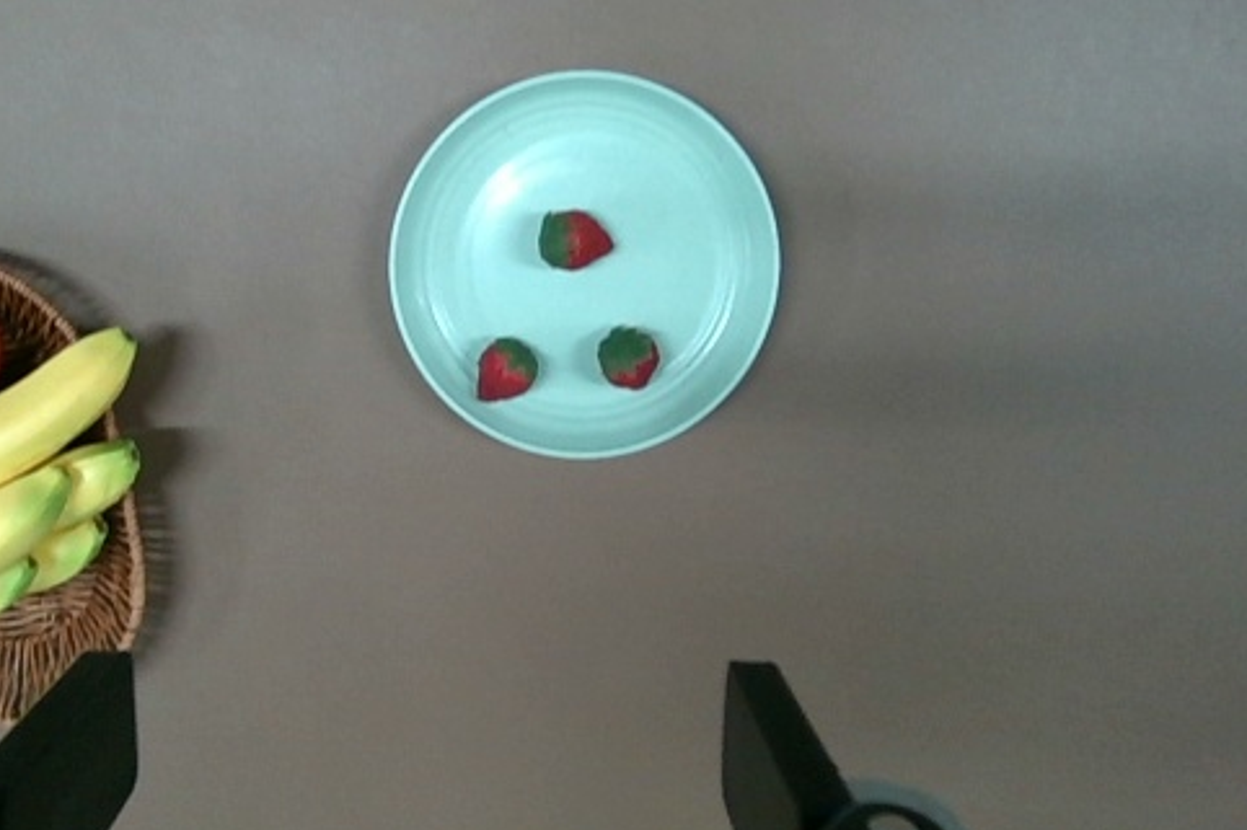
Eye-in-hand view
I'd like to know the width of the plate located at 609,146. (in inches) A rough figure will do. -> 8in
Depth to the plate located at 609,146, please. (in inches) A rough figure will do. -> 20in
